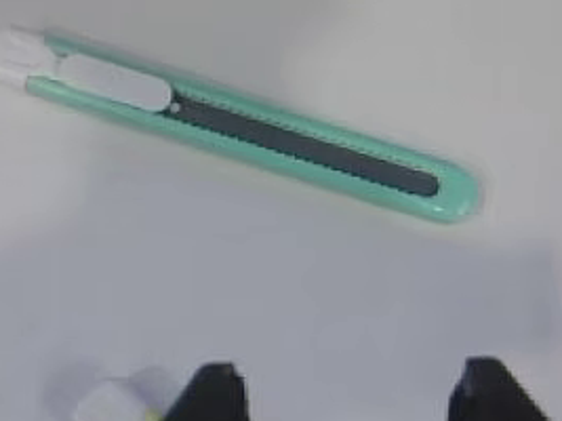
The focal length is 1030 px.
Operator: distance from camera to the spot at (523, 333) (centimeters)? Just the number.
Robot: 25.2
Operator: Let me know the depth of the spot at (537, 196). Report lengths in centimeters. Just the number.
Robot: 26.1
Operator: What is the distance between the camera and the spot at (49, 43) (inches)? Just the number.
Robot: 10.5
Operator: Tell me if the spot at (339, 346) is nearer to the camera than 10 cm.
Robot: No.
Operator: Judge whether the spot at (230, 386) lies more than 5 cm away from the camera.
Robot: Yes.
